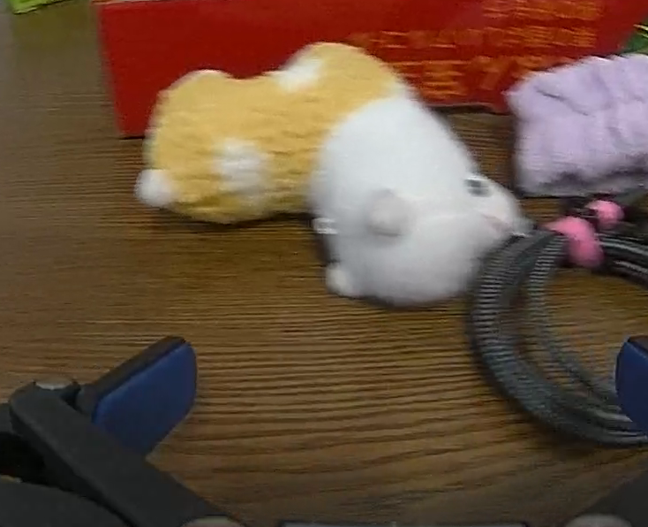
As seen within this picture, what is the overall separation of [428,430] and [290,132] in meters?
0.11

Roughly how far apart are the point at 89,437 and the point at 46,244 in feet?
0.63

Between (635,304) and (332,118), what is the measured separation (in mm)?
126

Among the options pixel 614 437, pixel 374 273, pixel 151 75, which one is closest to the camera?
pixel 614 437

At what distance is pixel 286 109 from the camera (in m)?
0.23

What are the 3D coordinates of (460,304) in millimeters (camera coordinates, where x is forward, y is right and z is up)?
(220, 46, -14)

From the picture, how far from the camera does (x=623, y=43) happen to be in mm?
295

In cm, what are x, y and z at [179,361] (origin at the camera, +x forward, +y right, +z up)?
(13.3, -3.0, -2.0)

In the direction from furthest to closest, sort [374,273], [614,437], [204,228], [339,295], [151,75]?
1. [151,75]
2. [204,228]
3. [339,295]
4. [374,273]
5. [614,437]

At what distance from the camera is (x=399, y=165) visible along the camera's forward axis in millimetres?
205

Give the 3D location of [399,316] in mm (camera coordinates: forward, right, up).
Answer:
(219, 25, -18)

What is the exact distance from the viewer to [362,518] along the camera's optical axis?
162mm

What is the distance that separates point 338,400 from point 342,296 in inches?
1.73

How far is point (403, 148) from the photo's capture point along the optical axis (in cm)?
21.0

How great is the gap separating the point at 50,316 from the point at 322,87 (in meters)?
0.13

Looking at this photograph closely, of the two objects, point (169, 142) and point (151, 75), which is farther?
point (151, 75)

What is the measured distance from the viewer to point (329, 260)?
0.795 ft

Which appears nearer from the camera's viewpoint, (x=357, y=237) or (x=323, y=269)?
(x=357, y=237)

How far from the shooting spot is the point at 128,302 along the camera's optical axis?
0.751ft

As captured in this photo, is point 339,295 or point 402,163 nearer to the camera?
point 402,163

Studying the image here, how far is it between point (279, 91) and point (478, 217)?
87mm

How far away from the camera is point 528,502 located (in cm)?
16.3

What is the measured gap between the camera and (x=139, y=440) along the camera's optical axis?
11.7 cm
